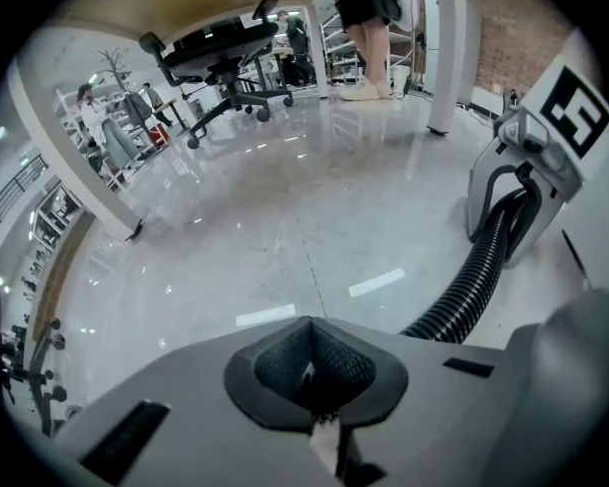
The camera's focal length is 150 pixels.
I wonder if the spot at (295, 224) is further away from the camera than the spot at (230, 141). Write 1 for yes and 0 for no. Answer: 0
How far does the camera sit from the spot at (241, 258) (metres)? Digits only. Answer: 0.169
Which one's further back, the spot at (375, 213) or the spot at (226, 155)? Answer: spot at (226, 155)
